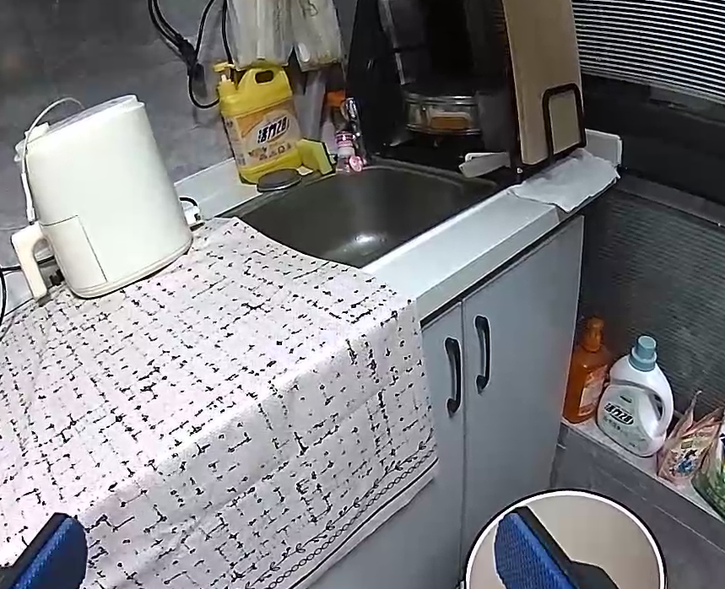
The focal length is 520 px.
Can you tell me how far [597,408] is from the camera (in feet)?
3.452

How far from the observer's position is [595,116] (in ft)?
2.746

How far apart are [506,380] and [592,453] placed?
1.375ft

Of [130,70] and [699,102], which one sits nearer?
[699,102]

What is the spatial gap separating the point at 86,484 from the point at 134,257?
14.85 inches

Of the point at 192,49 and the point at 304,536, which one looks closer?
the point at 304,536

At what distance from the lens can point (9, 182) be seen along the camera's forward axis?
0.724 metres

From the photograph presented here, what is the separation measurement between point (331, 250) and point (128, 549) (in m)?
0.685

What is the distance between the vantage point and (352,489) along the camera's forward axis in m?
0.591

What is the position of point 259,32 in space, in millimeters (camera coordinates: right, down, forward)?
(-173, -496, 871)

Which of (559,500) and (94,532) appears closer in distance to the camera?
(94,532)

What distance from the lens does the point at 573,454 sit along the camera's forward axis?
1091 mm

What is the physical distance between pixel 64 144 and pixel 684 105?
3.145 ft

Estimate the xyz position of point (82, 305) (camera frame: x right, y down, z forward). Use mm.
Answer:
(-412, 7, 691)

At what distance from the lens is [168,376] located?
1.679 feet

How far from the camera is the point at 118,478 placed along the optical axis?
0.394 metres

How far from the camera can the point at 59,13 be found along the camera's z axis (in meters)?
0.684

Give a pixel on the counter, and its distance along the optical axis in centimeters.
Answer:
(453, 258), 62.6 centimeters
